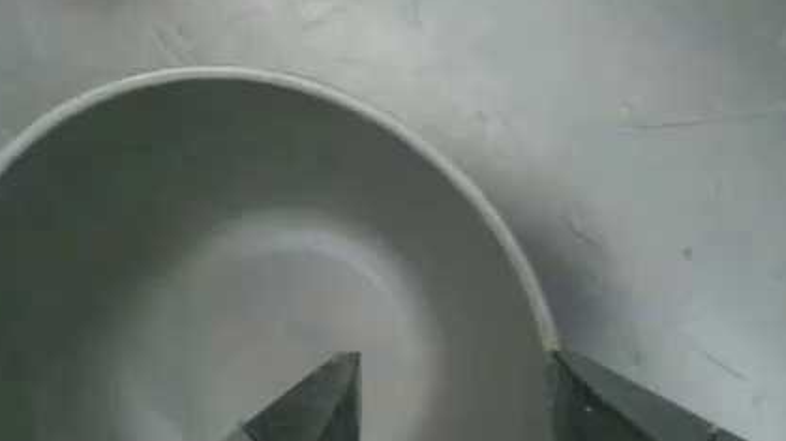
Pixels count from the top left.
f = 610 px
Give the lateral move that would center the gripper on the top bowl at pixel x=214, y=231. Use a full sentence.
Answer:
Seen from the wrist camera, the top bowl at pixel x=214, y=231 is offset from the fingertips by 2.5 inches to the left.
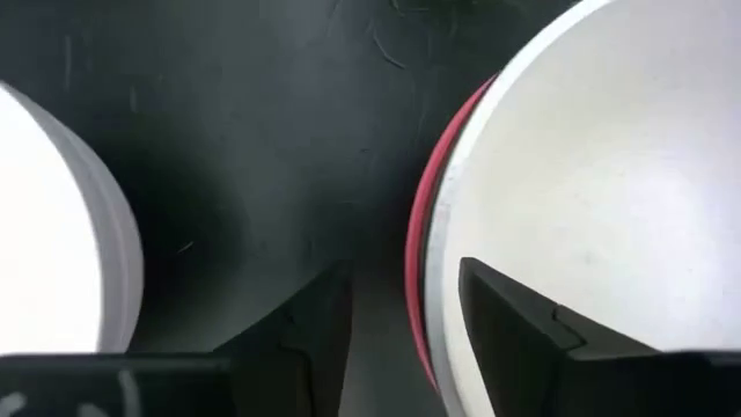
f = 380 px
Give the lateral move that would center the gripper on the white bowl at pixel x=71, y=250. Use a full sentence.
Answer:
Seen from the wrist camera, the white bowl at pixel x=71, y=250 is offset from the fingertips by 3.6 inches to the left.
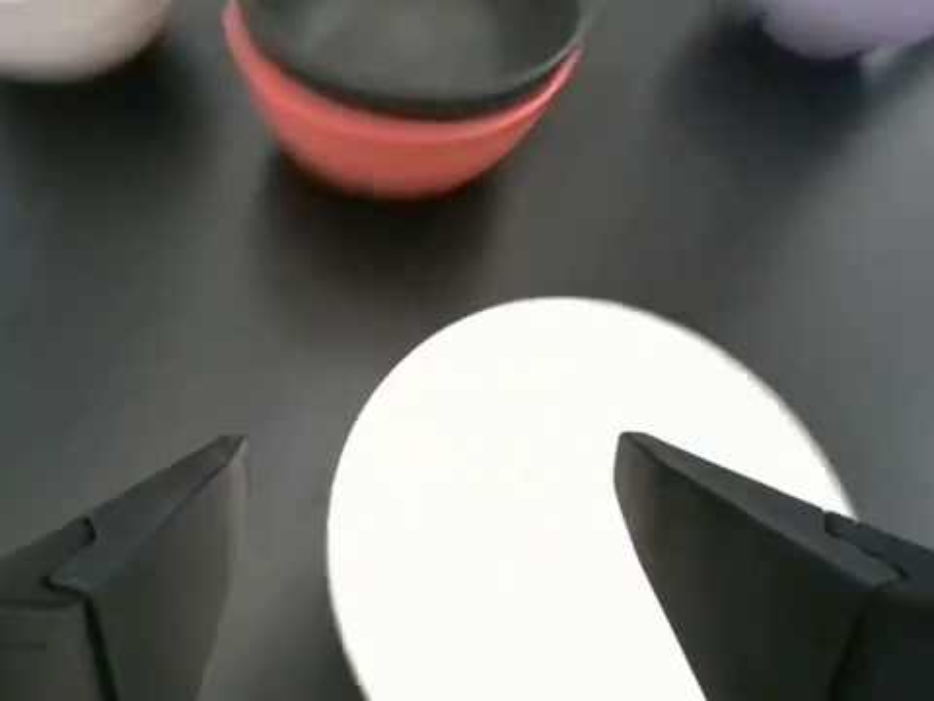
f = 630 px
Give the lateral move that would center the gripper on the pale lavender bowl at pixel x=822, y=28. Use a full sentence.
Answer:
Seen from the wrist camera, the pale lavender bowl at pixel x=822, y=28 is offset from the fingertips by 9.8 inches to the right.
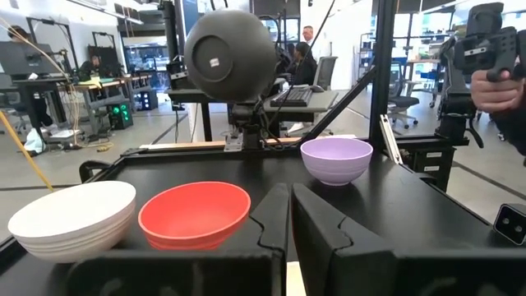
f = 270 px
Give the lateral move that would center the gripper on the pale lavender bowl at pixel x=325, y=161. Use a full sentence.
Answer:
Seen from the wrist camera, the pale lavender bowl at pixel x=325, y=161 is offset from the fingertips by 4.2 inches to the right.
